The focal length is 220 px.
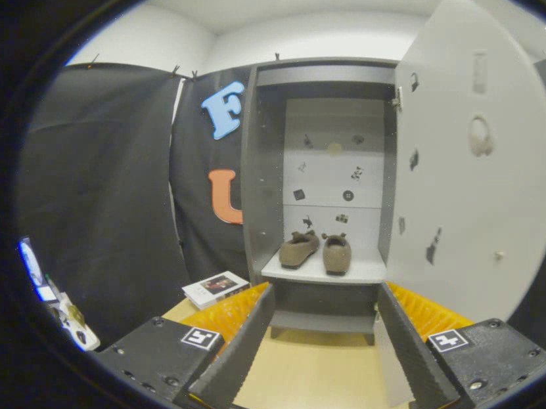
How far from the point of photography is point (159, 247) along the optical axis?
109.2 cm

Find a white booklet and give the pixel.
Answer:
[215,288]

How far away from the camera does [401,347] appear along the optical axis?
0.242 ft

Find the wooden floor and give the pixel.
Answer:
(313, 372)

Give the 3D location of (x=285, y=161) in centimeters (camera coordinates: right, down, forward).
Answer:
(4.0, -17.2, 74.5)

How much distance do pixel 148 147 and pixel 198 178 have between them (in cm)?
37.5

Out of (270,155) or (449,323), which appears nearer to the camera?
(449,323)

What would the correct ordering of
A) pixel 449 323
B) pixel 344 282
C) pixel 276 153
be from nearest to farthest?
pixel 449 323, pixel 344 282, pixel 276 153

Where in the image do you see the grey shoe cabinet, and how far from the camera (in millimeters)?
[259,182], 579 millimeters

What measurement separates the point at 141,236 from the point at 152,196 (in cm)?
24.7

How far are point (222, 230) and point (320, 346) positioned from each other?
839 mm

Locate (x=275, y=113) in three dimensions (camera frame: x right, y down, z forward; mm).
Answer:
(-6, -334, 643)

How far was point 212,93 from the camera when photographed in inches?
42.69

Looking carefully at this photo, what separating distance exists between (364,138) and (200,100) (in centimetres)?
102.4

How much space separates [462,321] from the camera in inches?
2.34

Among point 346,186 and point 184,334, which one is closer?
point 184,334

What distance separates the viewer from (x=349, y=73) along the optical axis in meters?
0.445

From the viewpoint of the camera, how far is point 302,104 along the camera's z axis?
2.307ft

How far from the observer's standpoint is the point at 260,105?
54.1 centimetres

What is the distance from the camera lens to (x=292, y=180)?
74.4 centimetres
